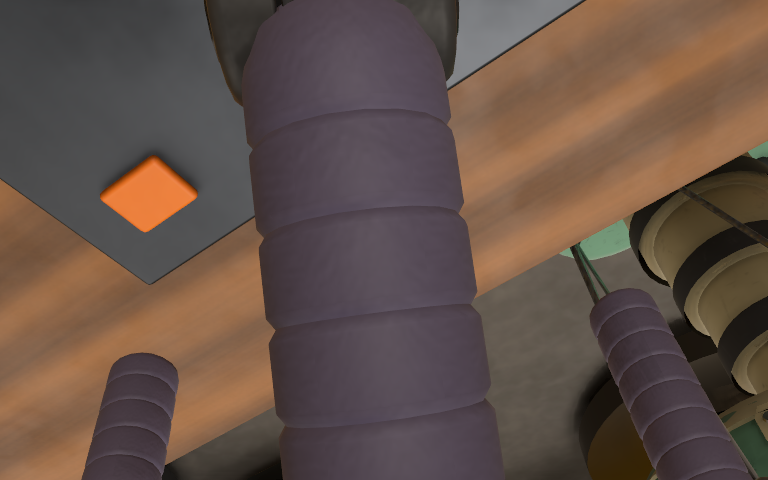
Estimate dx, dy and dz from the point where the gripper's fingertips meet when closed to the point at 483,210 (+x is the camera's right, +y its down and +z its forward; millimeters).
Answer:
(47, -12, 189)

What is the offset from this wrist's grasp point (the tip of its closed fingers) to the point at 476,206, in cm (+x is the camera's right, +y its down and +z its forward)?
(4.4, -1.3, 18.7)

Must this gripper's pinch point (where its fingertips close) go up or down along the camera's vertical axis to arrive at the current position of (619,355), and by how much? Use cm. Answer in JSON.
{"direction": "down", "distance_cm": 2.4}

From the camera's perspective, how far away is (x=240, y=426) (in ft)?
5.59

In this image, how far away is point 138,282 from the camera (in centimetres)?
33.0

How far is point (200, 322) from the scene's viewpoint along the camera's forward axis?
351mm

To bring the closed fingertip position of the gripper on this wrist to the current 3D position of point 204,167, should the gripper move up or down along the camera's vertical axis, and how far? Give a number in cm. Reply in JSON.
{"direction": "up", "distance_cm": 2.1}

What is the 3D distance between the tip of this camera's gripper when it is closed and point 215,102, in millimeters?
101

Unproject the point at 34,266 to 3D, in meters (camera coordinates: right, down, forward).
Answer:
(-0.154, 0.012, 0.318)

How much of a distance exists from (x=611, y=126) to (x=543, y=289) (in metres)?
1.23

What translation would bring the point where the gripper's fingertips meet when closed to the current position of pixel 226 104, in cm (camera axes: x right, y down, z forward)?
(-4.4, -3.9, 8.1)

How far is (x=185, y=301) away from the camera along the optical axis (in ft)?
1.12

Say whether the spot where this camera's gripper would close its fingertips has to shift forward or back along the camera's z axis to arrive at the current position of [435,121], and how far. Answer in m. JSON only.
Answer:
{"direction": "back", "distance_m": 0.088}

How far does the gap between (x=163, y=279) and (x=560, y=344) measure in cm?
140.1

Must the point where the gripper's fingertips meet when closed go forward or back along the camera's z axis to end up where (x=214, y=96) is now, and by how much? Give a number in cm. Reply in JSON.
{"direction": "forward", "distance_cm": 7.9}

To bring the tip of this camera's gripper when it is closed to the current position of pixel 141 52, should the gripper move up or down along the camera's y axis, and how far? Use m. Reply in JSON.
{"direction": "up", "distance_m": 0.051}

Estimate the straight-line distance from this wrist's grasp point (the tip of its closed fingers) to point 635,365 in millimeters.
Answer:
56

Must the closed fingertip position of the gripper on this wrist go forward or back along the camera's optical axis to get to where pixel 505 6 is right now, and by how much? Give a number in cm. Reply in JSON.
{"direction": "forward", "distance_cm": 6.9}

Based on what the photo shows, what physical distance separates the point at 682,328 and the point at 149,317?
1.51 m

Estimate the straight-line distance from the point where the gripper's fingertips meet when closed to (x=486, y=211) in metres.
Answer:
0.20
